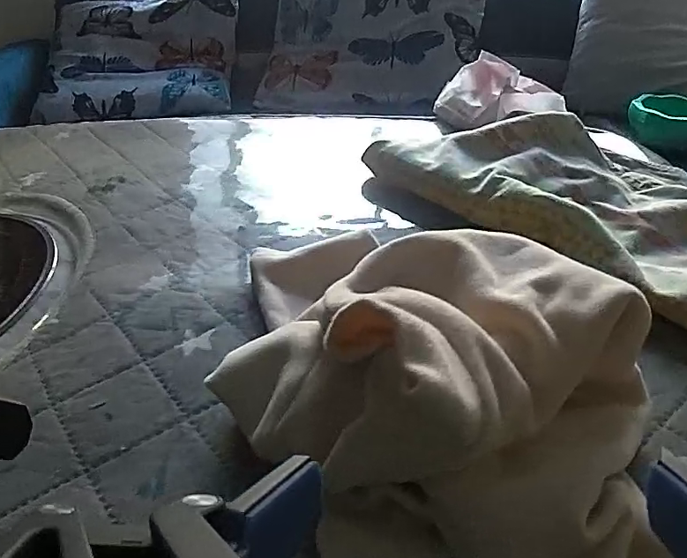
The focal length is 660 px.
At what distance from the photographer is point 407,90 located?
1755mm

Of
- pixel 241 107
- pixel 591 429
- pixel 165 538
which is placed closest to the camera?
pixel 165 538

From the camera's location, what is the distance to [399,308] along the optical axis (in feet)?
0.678

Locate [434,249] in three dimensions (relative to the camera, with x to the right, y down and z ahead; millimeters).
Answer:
(37, -12, 268)

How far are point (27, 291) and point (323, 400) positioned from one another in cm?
26.4

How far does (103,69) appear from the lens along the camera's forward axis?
178.9 cm

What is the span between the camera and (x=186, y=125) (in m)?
0.657

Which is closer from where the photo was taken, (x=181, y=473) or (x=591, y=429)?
(x=591, y=429)

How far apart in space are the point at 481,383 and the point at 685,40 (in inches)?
74.83

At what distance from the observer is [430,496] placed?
213 millimetres

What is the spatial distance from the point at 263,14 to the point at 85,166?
145.1 cm

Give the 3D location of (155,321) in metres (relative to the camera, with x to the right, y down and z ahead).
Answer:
(-0.107, 0.023, 0.360)

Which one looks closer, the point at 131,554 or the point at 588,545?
the point at 131,554

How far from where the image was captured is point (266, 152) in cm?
57.8

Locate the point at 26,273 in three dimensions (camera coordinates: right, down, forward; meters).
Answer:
(-0.222, -0.006, 0.417)

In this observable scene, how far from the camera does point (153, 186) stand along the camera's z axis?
1.722 ft

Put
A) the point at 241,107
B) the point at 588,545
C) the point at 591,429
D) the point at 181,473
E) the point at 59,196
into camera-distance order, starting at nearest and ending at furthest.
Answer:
the point at 588,545 < the point at 591,429 < the point at 181,473 < the point at 59,196 < the point at 241,107

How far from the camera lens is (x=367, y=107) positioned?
1.740m

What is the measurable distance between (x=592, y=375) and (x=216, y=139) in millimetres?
471

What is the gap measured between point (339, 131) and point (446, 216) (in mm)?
204

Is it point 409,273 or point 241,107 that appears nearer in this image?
point 409,273

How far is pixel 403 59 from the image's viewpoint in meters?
1.758

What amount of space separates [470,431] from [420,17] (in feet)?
5.731
